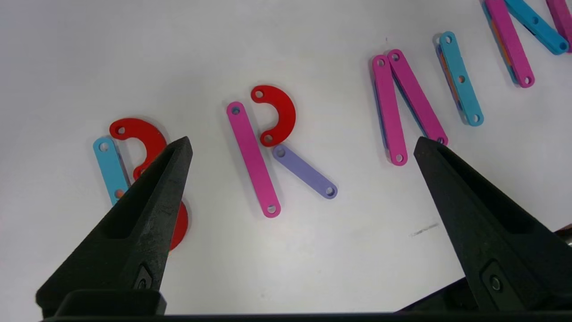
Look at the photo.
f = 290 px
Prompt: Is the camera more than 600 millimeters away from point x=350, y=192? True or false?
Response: false

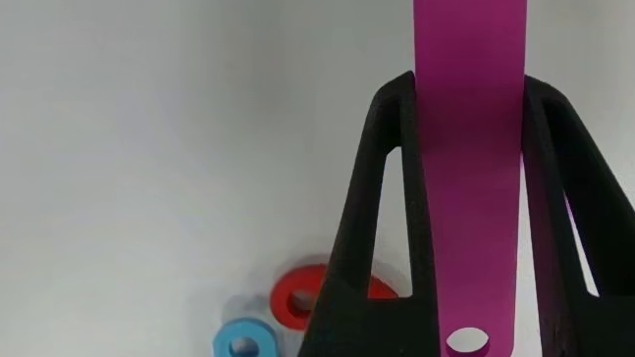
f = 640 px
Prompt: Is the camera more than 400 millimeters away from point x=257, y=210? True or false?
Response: false

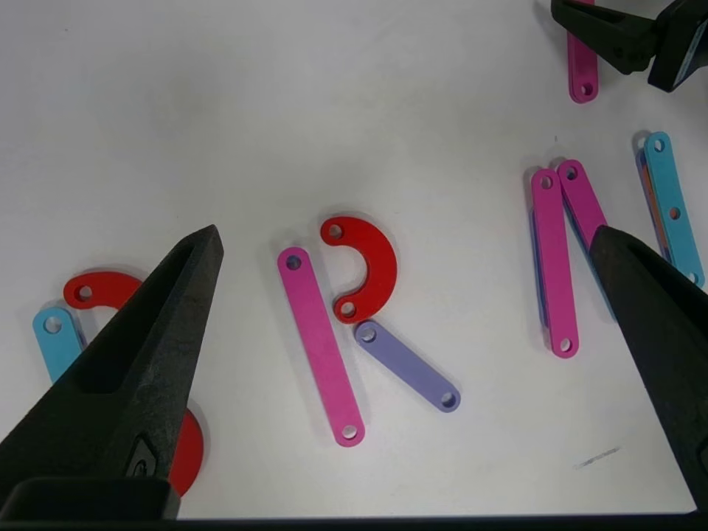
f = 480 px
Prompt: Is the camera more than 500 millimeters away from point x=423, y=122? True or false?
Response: false

